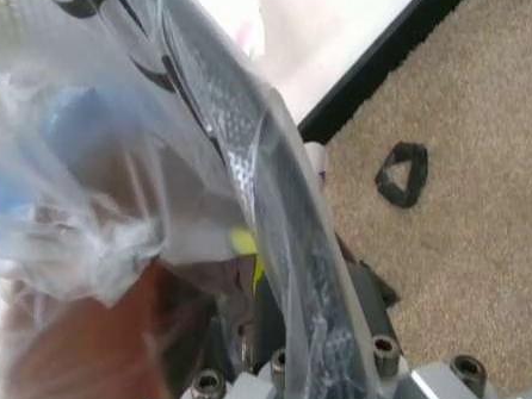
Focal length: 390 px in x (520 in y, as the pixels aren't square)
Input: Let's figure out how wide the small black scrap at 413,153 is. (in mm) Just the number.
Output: 52
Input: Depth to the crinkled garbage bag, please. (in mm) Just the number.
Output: 151
